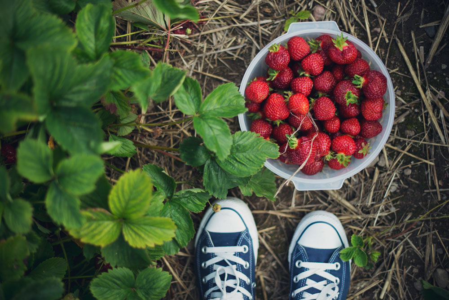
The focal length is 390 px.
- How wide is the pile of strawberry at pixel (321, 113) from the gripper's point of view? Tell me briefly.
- Something like 19.5 centimeters.
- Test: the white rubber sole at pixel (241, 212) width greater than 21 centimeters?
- nope
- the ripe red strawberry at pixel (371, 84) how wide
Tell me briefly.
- About 3.9 centimeters.
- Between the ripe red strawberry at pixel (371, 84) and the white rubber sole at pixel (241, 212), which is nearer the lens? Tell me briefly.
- The ripe red strawberry.
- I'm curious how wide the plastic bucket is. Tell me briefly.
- About 23.7 centimeters across.
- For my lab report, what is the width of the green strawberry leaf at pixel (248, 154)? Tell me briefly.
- Something like 7.1 centimeters.
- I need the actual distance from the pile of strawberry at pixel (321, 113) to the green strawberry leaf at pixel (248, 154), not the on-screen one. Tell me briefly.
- Looks like 14.1 centimeters.
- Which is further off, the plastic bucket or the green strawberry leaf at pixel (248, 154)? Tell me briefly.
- The plastic bucket, by depth.
